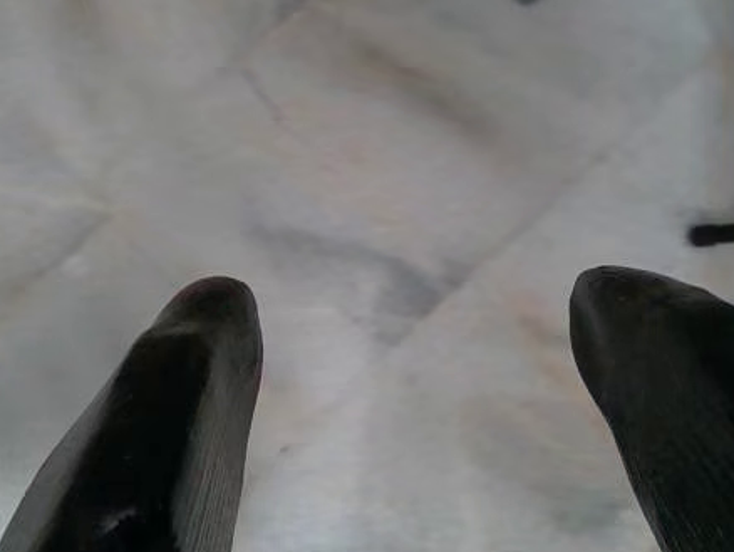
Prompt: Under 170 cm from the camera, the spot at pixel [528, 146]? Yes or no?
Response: yes

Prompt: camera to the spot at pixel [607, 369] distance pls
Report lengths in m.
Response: around 0.091 m

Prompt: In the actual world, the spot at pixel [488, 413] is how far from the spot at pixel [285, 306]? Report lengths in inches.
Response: around 8.9 in

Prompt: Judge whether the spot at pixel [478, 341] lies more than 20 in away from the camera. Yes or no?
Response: yes

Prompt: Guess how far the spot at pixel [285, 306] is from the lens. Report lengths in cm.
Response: around 65.9 cm

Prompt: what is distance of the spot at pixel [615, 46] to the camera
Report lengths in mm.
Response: around 824 mm

